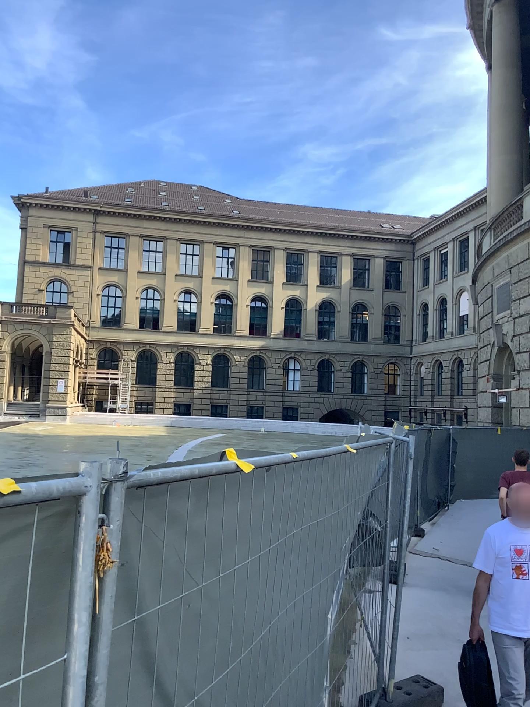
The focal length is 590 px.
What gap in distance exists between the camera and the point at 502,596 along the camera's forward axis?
3641 mm

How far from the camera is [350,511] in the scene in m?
3.22

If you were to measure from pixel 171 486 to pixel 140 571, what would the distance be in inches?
8.6

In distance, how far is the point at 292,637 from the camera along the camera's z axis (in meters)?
2.90

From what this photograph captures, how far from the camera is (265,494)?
221cm

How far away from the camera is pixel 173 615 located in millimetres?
1851

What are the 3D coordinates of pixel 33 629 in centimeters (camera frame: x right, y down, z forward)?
(-48, 59, 122)

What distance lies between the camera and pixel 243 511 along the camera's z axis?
2086mm

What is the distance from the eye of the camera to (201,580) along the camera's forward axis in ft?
6.20

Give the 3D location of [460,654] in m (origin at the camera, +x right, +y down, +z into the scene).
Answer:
(1.27, 1.99, 3.78)

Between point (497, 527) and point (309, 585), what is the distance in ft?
5.10

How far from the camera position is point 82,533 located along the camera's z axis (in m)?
1.12

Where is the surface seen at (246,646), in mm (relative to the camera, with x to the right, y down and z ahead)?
(-71, 1163, 2275)

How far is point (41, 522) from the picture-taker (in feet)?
3.63
